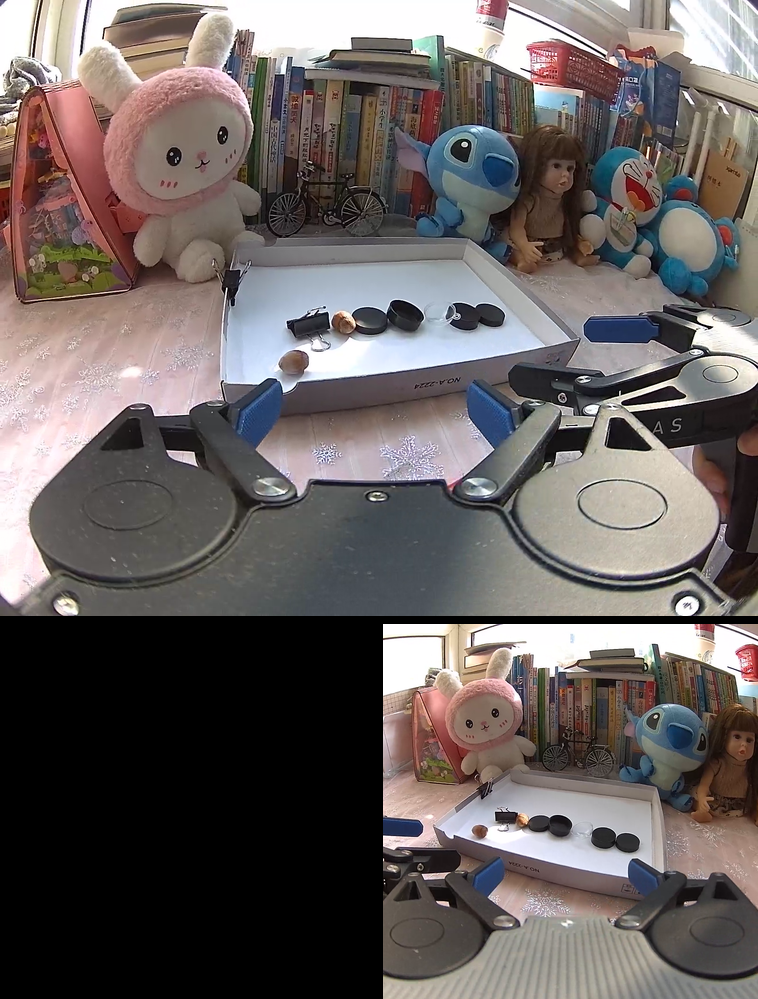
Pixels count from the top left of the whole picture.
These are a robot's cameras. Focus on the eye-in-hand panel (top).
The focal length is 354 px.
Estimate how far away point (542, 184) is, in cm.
48.6
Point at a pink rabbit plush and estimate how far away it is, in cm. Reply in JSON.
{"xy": [179, 156], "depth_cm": 27.2}
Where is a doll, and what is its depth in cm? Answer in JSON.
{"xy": [549, 199], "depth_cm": 50.0}
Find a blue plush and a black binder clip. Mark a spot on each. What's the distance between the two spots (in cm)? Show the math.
Blue plush: at (469, 179), depth: about 43.6 cm
Black binder clip: at (308, 326), depth: about 29.9 cm
Difference across the image: about 25.3 cm
Depth difference = 43.6 - 29.9 = 13.7 cm
Total distance = sqrt(difference across the image^2 + depth difference^2) = sqrt(25.3^2 + 13.7^2) = 28.8 cm
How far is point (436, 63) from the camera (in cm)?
47.1
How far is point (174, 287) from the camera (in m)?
0.34
